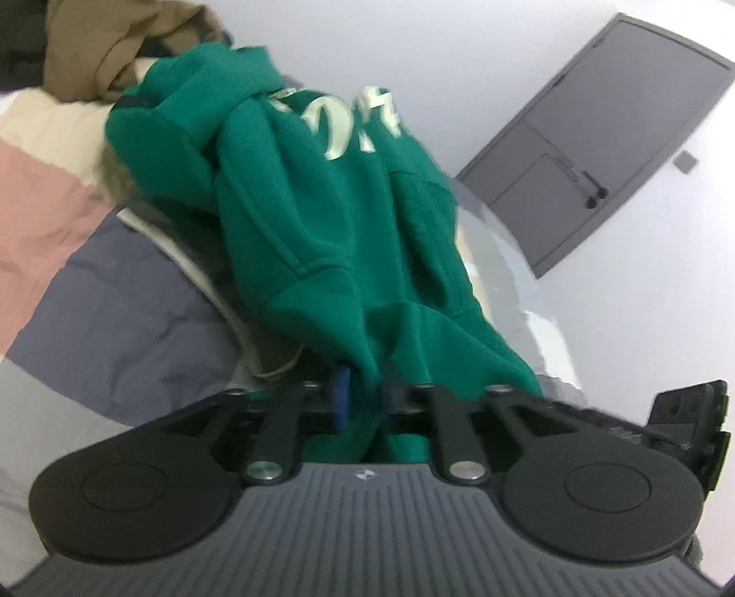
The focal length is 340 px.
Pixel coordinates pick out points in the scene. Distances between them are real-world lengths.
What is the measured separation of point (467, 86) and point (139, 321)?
6.460 feet

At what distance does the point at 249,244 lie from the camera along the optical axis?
209 mm

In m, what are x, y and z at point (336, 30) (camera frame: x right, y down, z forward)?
(-0.159, -1.280, 1.328)

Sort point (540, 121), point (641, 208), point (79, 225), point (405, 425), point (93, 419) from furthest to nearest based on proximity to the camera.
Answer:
point (540, 121) > point (641, 208) > point (79, 225) > point (93, 419) > point (405, 425)

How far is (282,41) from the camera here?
4.346 feet

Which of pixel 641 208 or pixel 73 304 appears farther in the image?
pixel 641 208

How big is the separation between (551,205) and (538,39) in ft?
3.372

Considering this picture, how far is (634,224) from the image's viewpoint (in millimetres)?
1063

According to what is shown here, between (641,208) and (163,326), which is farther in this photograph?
(641,208)

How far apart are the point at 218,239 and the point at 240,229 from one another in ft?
0.361

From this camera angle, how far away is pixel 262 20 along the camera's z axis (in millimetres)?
1215

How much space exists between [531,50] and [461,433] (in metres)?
2.164

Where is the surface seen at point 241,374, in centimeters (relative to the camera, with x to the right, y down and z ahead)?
(-9.8, 6.3, 24.6)

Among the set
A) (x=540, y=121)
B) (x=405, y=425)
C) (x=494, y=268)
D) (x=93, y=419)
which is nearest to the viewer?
(x=405, y=425)

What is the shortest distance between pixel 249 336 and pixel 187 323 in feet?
0.170

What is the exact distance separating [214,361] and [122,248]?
128 mm

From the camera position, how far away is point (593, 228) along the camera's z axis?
4.039 feet

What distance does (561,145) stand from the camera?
146.2 centimetres

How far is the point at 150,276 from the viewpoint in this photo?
9.49 inches

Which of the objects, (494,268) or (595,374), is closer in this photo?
(494,268)

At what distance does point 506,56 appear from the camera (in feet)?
4.862

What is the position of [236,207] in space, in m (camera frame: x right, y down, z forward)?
(-0.088, -0.056, 0.212)

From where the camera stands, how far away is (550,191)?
1.465m
